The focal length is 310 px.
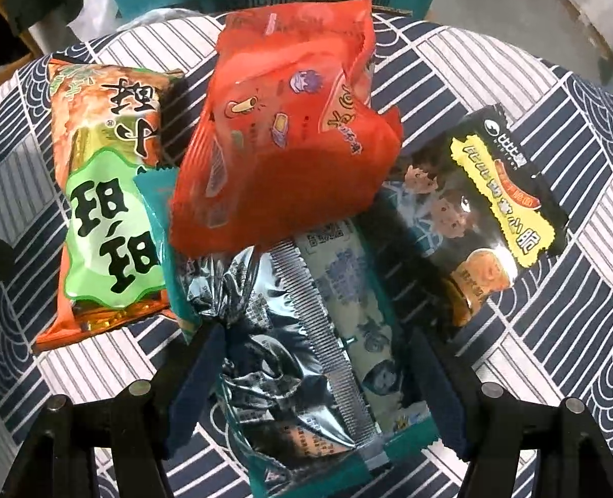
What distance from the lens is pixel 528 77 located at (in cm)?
13.6

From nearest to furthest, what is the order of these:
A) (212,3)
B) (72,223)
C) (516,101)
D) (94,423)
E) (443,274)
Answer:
(94,423)
(72,223)
(443,274)
(516,101)
(212,3)

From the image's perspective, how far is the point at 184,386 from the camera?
7.4 cm

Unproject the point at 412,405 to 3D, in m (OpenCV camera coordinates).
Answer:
(0.038, 0.057, 0.098)

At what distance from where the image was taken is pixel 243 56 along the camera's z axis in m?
0.097

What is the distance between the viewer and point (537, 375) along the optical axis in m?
0.121

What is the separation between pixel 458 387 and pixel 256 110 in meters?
0.100

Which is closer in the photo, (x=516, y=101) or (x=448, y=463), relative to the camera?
(x=448, y=463)

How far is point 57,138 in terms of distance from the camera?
0.328 ft

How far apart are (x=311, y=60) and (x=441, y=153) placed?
68 mm

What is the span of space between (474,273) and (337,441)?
0.266ft

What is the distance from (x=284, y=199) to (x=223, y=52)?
66mm

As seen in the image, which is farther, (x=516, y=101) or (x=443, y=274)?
(x=516, y=101)

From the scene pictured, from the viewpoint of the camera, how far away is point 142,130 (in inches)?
4.23

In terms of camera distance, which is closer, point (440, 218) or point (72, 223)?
point (72, 223)

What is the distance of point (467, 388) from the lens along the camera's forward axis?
7.0 cm

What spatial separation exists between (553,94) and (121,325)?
10.30 inches

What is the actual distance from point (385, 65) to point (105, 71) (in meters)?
0.144

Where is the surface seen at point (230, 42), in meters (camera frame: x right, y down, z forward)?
(-0.031, -0.083, 0.104)

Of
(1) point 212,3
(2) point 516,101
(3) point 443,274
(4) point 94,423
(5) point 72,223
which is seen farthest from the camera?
(1) point 212,3

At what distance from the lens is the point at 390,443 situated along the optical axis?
9.5cm

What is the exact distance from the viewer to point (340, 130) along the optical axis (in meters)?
0.091

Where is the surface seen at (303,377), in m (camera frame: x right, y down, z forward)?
(-0.001, 0.044, 0.100)
